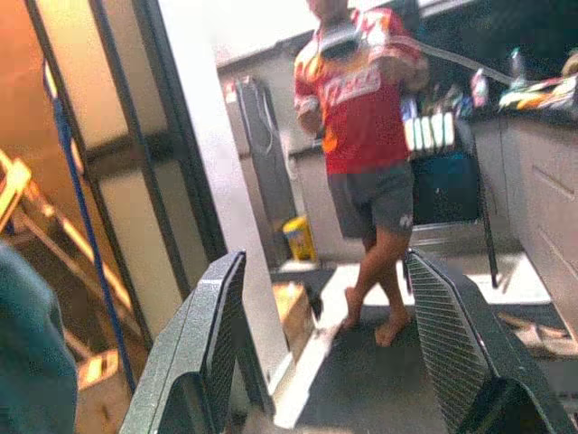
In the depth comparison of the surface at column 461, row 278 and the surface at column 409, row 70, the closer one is the surface at column 461, row 278.
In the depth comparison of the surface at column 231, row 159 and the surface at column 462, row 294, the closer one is the surface at column 462, row 294.
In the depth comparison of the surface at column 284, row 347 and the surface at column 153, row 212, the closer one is the surface at column 153, row 212.
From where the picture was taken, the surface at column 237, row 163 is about 1.140 m away.
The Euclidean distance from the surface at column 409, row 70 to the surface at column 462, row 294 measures 1.207 m.
